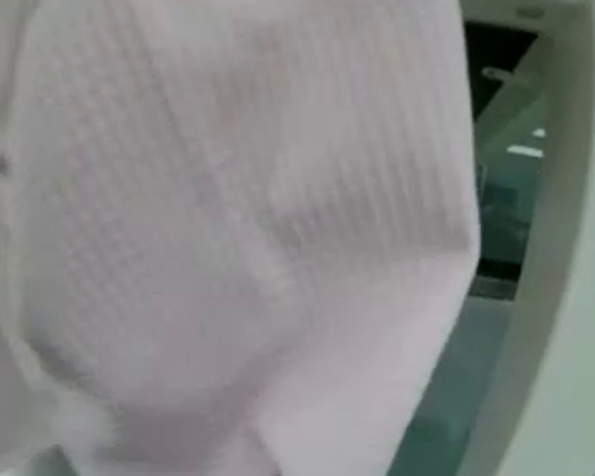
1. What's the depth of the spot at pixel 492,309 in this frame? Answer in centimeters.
216.9 centimeters
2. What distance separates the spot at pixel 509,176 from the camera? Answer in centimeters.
234.8 centimeters
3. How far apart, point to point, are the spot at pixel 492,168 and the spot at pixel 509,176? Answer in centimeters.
15.3 centimeters
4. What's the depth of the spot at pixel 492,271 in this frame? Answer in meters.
2.433 meters
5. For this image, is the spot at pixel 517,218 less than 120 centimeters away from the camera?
no
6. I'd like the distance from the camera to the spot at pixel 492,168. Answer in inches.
93.9 inches
